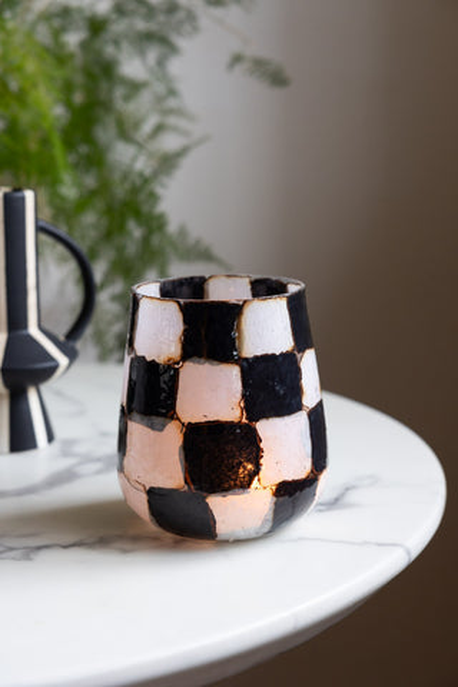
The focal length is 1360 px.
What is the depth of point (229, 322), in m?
0.644
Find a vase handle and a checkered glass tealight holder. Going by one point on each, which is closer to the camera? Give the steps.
Vase handle: pixel (85, 275), depth ≈ 91.3 cm
Checkered glass tealight holder: pixel (219, 407), depth ≈ 64.8 cm
Compare the depths: 64.8 < 91.3
Closer: checkered glass tealight holder
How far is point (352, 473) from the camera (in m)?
0.788
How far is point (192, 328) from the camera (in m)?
0.646
